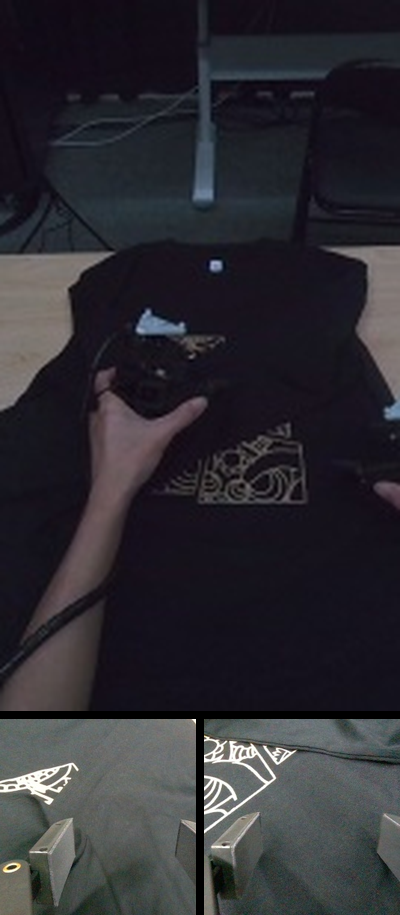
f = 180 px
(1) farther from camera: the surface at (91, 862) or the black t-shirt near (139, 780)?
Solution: the black t-shirt near (139, 780)
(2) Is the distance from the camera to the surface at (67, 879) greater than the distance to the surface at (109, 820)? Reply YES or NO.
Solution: NO
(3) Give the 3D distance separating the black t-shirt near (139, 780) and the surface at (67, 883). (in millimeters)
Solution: about 110 mm
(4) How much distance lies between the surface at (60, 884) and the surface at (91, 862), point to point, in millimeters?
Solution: about 46 mm
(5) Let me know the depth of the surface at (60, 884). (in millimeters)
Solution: about 77 mm
